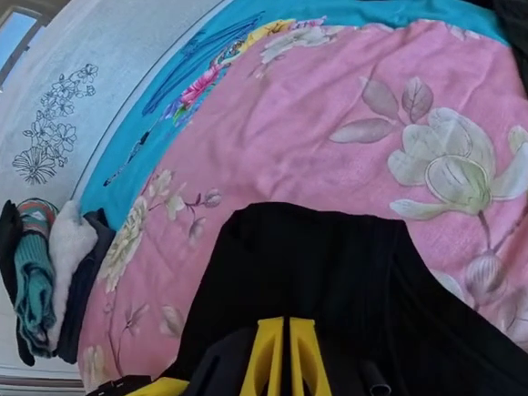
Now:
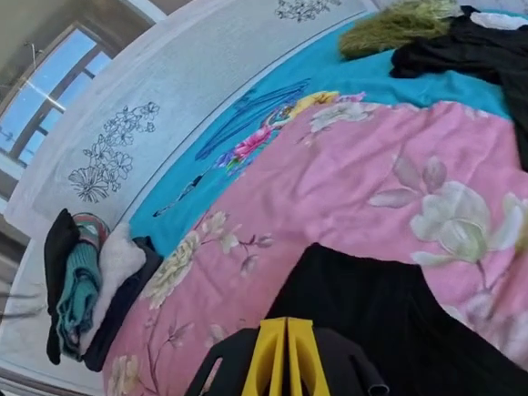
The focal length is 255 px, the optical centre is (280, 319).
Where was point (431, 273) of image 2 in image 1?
[419, 229]
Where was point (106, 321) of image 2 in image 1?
[68, 311]
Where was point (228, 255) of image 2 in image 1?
[174, 221]
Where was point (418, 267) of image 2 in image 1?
[401, 222]
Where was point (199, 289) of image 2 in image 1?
[150, 265]
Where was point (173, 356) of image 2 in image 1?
[133, 344]
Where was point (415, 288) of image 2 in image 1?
[398, 251]
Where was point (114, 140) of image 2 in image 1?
[53, 113]
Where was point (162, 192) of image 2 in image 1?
[111, 157]
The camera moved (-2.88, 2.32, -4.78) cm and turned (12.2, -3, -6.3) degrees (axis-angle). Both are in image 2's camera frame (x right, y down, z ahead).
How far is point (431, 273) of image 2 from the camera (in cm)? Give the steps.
Match in image 1: (419, 229)
Lens distortion: too large to triangulate
Depth by eye ≈ 19.7 cm
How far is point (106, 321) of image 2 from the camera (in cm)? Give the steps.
Match in image 1: (68, 311)
Lens distortion: too large to triangulate
Depth by eye ≈ 50.5 cm
